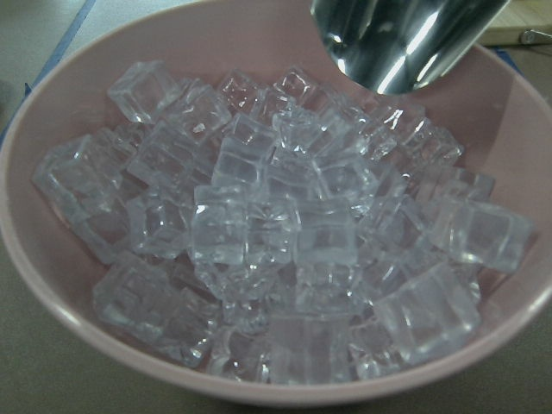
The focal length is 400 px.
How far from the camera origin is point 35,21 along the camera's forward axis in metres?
0.389

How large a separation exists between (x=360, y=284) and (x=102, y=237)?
0.105 meters

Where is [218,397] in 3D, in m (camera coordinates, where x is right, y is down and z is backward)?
(-0.013, 0.042, -0.089)

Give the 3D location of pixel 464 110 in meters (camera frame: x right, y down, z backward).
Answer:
(0.091, -0.048, -0.194)

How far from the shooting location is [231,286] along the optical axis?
0.515ft

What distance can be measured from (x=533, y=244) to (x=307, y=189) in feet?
0.283

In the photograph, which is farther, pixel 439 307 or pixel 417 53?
pixel 417 53

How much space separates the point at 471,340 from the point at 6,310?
0.692 ft

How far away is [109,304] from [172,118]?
0.312 feet

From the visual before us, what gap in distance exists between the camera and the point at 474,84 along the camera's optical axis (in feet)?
0.614

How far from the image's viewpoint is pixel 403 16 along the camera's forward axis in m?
0.179

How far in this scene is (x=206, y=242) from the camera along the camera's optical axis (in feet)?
0.520

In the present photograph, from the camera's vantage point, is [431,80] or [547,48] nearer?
[431,80]

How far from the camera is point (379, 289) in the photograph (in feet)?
0.482

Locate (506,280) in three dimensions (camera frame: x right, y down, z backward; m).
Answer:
(0.081, 0.025, -0.141)

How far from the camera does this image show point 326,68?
225mm

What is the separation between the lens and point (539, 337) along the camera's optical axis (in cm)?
19.7

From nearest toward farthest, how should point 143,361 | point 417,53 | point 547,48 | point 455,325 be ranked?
1. point 143,361
2. point 455,325
3. point 417,53
4. point 547,48

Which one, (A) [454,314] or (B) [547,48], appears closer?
(A) [454,314]

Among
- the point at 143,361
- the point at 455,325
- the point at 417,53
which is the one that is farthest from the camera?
the point at 417,53

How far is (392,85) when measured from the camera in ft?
0.662

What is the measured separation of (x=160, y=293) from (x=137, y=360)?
0.053 m

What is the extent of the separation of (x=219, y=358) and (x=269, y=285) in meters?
0.031
